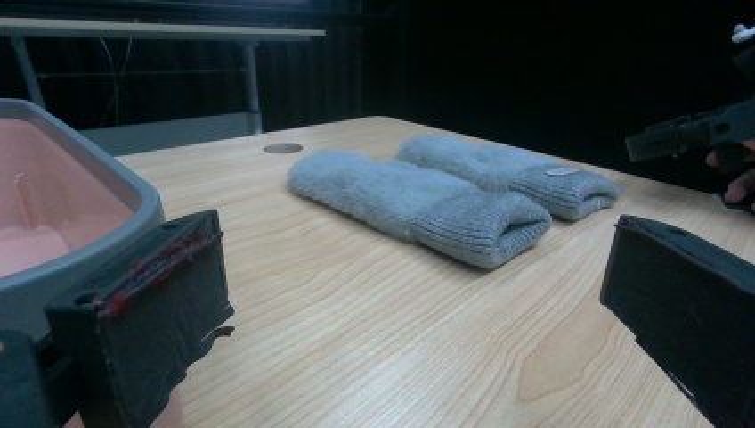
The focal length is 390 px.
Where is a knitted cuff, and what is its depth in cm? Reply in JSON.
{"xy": [481, 227], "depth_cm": 23.5}
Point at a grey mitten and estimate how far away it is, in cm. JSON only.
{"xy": [422, 205], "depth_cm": 27.5}
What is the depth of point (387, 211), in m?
0.278
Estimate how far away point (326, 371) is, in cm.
16.9
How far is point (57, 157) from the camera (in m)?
0.212
